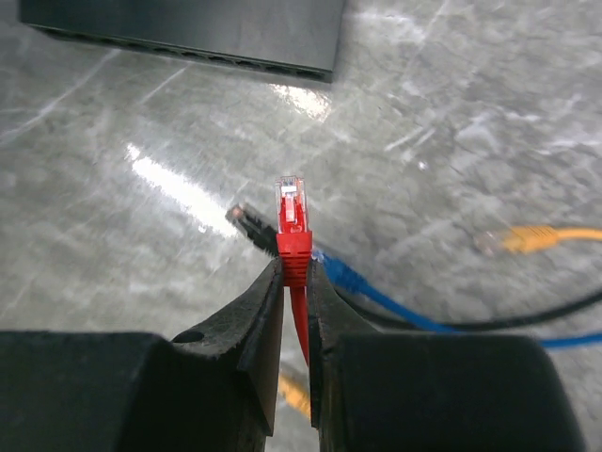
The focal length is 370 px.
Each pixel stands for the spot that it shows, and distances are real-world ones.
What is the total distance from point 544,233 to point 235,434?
0.20 m

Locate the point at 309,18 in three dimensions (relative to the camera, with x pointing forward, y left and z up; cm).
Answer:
(17.8, -0.1, 9.9)

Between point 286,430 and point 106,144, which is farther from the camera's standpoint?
point 286,430

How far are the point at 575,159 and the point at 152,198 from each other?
0.803 feet

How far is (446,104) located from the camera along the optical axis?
20.6cm

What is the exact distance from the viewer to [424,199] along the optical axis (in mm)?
214

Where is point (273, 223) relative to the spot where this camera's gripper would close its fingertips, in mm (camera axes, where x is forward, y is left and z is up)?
(69, 15, 19)

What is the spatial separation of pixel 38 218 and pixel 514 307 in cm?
29.3

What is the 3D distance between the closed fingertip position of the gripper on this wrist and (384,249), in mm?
85

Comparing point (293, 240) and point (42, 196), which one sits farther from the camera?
point (42, 196)

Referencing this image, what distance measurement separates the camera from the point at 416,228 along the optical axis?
216 millimetres

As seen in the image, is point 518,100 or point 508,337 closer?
point 508,337

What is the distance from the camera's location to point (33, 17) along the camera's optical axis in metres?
0.18

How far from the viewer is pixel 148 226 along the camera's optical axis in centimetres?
22.0

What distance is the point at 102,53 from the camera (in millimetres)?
207

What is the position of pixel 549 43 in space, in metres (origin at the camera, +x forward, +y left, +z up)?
(0.200, -0.132, 0.098)

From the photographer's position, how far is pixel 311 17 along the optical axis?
0.18 m

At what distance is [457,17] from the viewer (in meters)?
0.20

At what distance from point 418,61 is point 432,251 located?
108mm

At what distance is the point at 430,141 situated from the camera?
20.9 centimetres

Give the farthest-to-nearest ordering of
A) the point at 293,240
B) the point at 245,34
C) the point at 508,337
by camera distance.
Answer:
the point at 245,34 > the point at 293,240 > the point at 508,337

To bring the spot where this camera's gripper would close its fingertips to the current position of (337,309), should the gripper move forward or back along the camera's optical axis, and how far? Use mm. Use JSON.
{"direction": "back", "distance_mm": 54}

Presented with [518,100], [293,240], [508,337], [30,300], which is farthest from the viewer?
[30,300]

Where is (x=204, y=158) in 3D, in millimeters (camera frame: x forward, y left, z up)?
(214, 60, 38)

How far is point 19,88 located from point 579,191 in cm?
32.8

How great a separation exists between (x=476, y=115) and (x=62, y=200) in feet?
0.81

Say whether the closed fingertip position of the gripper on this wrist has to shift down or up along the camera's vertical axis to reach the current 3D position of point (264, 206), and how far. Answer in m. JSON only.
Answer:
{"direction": "up", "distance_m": 0.029}
